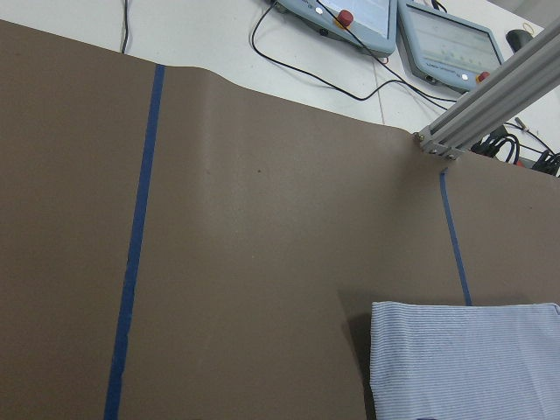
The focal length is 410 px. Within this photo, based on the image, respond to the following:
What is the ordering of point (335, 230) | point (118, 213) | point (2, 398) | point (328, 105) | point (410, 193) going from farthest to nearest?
point (328, 105)
point (410, 193)
point (335, 230)
point (118, 213)
point (2, 398)

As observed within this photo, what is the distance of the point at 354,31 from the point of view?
78.5cm

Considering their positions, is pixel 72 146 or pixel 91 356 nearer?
pixel 91 356

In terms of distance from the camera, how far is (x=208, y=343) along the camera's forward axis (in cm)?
35.8

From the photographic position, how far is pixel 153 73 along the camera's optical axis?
45.4 cm

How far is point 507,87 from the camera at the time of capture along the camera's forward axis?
472 mm

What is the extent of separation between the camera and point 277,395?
36.3 cm

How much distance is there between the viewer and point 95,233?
35.8 cm

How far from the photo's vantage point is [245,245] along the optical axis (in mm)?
413

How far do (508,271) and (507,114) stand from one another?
0.697 feet

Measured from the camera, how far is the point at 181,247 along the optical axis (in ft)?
1.261

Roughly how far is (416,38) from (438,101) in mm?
145

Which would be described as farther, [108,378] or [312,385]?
[312,385]

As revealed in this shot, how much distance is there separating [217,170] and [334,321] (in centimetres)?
20.1

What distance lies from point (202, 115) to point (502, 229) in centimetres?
45.2

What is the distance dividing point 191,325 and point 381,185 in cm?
30.2

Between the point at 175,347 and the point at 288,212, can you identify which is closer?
the point at 175,347

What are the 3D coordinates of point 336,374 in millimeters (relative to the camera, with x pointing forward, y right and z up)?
(394, 54, -157)

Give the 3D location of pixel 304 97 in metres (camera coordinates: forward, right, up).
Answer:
(0.700, 0.042, 0.198)

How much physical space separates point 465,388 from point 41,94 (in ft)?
1.745

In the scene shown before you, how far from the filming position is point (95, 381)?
1.021 feet

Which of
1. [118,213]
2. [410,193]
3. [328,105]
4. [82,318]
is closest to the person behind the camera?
[82,318]

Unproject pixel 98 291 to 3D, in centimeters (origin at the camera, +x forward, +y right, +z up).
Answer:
(33.9, -15.1, -6.6)
